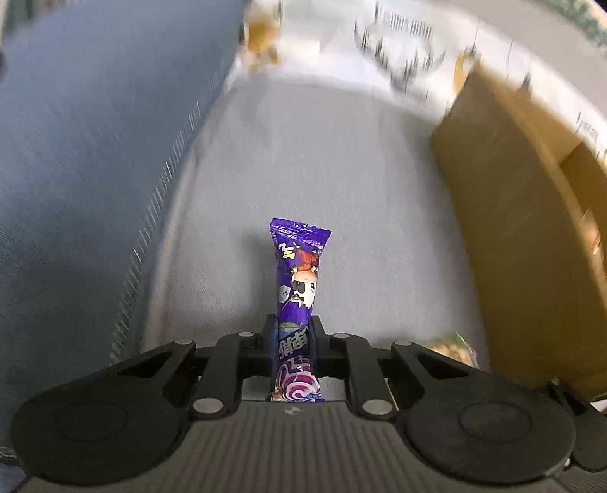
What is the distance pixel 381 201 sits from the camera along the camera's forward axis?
262mm

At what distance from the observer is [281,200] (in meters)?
0.243

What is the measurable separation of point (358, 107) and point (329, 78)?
71mm

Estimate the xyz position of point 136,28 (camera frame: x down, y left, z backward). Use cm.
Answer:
(-14.1, 10.5, -12.1)

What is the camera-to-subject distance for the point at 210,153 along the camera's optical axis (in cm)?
26.0

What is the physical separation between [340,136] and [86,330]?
0.949ft

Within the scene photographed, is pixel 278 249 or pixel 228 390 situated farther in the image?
pixel 278 249

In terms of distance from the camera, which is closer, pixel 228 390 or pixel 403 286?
pixel 228 390

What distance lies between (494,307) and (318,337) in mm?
186

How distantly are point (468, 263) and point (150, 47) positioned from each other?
1.041 feet

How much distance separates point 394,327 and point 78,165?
8.63 inches

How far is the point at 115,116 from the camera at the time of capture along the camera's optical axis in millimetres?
113

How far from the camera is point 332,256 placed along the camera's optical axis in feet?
0.734

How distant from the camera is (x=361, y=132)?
12.18 inches

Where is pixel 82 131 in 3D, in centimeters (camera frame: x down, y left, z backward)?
(-5.1, 9.6, -9.1)

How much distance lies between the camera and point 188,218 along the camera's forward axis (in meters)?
0.221

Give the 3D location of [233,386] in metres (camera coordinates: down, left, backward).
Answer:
(0.036, 0.018, -0.066)

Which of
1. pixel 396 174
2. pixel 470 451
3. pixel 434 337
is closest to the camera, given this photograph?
pixel 470 451

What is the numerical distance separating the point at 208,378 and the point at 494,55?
26.52 inches

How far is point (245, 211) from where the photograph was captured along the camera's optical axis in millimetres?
232

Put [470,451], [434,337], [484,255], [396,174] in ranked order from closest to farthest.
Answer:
[470,451], [434,337], [484,255], [396,174]

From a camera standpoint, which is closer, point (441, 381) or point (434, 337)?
point (441, 381)

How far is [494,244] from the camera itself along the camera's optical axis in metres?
0.214
